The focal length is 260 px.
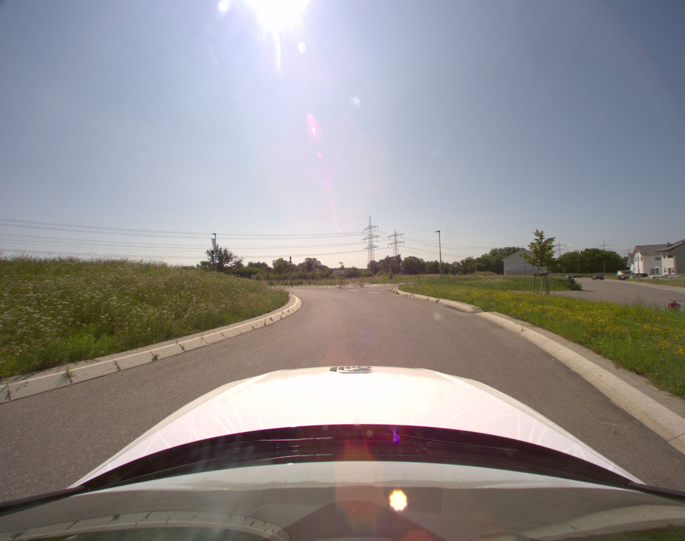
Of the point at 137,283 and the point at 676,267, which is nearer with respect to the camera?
the point at 137,283

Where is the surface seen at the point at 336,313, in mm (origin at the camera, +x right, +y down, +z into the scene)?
(-411, 1587, 9264)

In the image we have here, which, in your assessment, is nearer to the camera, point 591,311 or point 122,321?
point 122,321

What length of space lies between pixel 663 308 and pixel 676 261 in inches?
2557

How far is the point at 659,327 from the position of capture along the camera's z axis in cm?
465

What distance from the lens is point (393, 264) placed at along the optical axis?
49.3m

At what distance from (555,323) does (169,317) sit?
891 cm

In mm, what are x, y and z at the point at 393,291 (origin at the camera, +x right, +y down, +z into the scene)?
(3470, 1653, 19067)

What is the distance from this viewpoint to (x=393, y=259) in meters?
49.8

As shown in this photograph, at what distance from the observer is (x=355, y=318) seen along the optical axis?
8.16 meters

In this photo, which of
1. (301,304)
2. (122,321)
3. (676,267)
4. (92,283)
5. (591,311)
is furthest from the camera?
(676,267)

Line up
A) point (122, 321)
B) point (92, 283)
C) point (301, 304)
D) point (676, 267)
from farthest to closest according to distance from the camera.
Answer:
point (676, 267)
point (301, 304)
point (92, 283)
point (122, 321)

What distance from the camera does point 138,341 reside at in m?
5.21

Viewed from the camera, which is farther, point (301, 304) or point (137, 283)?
point (301, 304)

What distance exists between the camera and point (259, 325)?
23.6 feet

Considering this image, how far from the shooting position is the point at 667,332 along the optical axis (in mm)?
4405

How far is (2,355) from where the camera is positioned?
10.8ft

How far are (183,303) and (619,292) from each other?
2931cm

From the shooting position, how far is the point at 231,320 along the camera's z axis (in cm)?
714

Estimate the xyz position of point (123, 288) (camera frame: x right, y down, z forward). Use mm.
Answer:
(-6872, 601, 7856)

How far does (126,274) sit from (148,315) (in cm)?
479

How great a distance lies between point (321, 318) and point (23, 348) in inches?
243

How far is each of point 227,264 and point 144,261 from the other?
5107 cm
